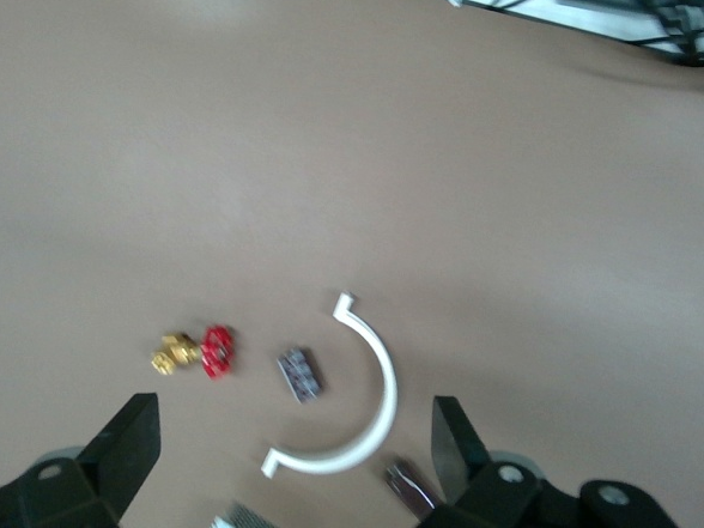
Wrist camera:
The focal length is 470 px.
How big is the sideways gap from the hand to the capacitor near (x=410, y=487), and which way in centimeters? Answer in JSON. Positive means right. Answer: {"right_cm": 9.3}
Figure out if the end effector must move up or down in its own image frame to point at the capacitor near (x=410, y=487). Answer in JSON. Answer: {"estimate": "down"}
How far should the end effector advance along its axis to be level with the capacitor near (x=410, y=487) in centimeters? Answer in JSON. Answer: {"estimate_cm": 26.9}
